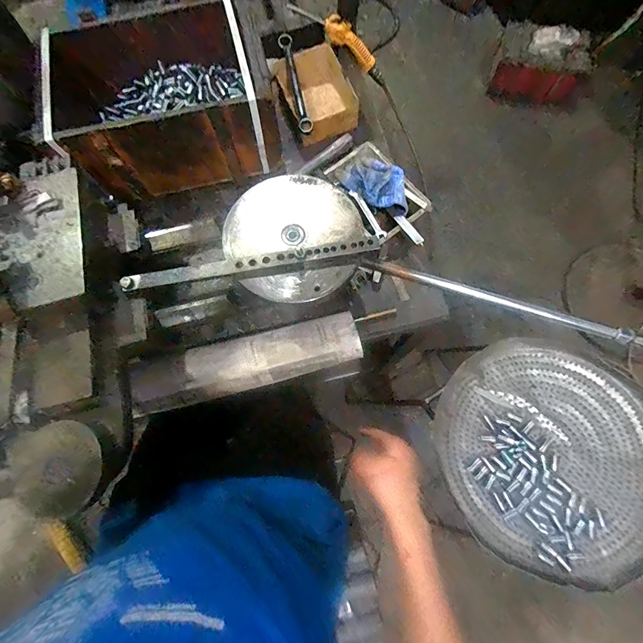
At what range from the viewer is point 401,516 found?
1.231 ft

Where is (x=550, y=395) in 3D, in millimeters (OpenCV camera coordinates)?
(430, 138, 628)

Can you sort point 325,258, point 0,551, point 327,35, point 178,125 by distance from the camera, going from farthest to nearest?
point 0,551
point 327,35
point 178,125
point 325,258

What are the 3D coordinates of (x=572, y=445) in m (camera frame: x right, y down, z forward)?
(0.454, 0.224, 0.606)

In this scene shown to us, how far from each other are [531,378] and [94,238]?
75.4 centimetres

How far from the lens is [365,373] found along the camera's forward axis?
648 millimetres

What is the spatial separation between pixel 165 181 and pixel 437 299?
0.525 meters

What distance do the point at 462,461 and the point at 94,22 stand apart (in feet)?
3.275

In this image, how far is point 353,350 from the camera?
0.518m

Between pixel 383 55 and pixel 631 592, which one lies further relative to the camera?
pixel 383 55

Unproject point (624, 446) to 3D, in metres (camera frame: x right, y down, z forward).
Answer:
(0.533, 0.221, 0.590)

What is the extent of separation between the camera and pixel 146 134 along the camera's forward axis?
50.5 cm

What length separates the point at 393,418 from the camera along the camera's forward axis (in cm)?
63.0

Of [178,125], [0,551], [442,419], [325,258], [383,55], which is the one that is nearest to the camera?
[325,258]

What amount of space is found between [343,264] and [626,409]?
0.590m

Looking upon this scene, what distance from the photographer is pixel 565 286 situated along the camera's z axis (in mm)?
1292

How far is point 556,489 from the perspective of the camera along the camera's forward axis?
56.8 cm

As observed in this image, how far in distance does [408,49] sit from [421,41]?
0.302ft

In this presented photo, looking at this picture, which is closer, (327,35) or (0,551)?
(327,35)

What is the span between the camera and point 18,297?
1.247 ft

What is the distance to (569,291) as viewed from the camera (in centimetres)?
128.1

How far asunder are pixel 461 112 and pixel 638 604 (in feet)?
6.884
